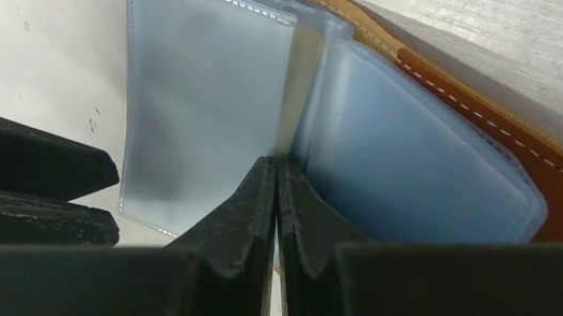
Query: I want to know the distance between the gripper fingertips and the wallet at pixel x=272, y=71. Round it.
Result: Around 3 cm, I'd say.
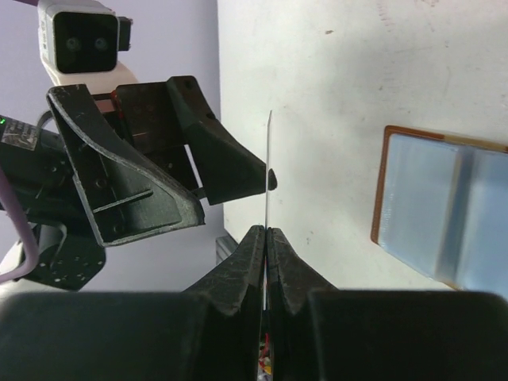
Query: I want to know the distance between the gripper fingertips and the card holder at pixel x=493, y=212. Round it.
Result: Around 15 cm, I'd say.
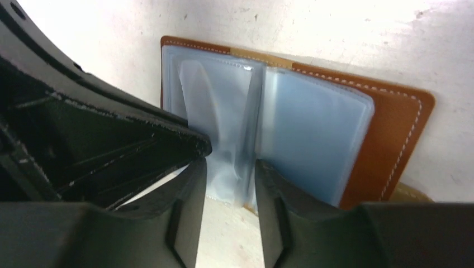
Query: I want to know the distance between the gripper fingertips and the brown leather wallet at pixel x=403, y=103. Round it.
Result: Around 9 cm, I'd say.
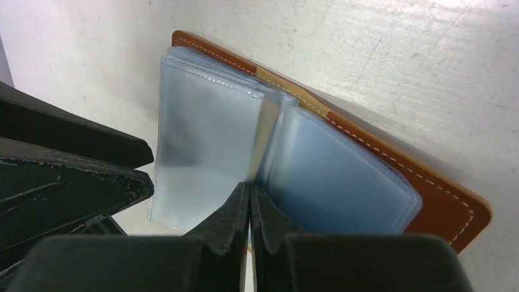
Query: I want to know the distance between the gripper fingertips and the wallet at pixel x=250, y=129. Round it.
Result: Around 4 cm, I'd say.
